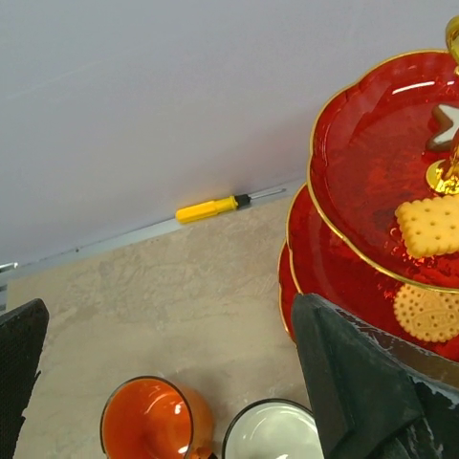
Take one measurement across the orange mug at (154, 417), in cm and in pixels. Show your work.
Physical size ≈ 10.7 cm
Opposite edges: (101, 417), (212, 417)
Size in pixels = 212 - 101 = 111 px
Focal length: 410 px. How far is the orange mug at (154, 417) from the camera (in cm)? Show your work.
Depth = focal length * physical size / size in pixels = 410 * 10.7 / 111 = 39.5 cm
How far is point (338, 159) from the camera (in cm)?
24.1
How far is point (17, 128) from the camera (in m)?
0.39
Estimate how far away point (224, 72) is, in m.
0.38
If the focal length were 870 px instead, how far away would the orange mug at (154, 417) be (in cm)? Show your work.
Depth = focal length * physical size / size in pixels = 870 * 10.7 / 111 = 83.9 cm
